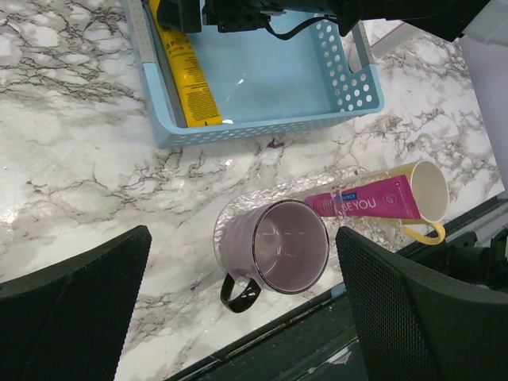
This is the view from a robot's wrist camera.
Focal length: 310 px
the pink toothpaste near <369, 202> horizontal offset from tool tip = Right by 4.9in.
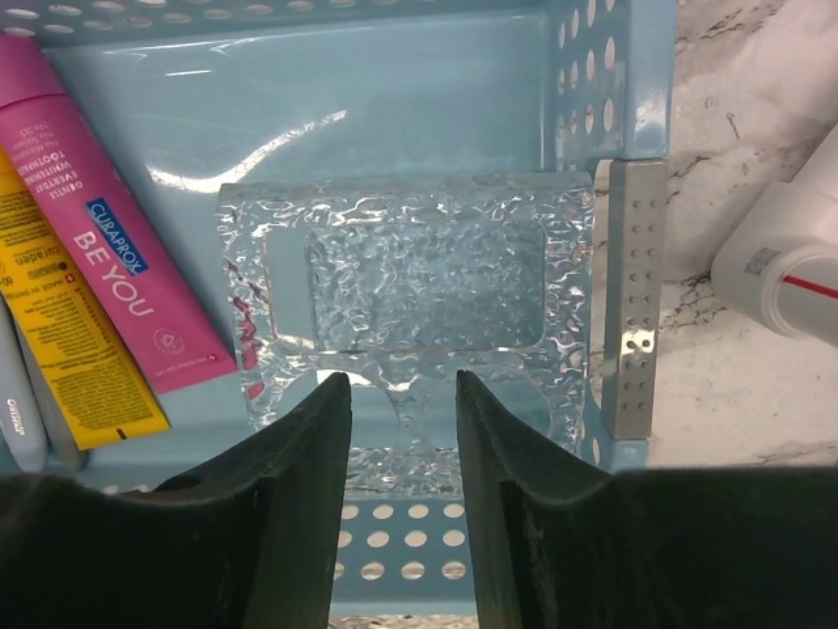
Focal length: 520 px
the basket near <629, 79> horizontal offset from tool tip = Right by 2.2in.
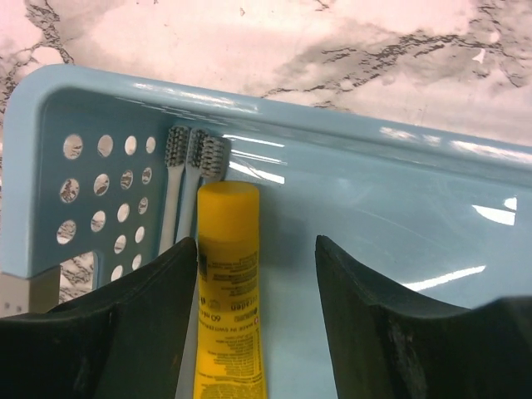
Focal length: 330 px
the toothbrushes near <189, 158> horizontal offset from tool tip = Left by 1.3in.
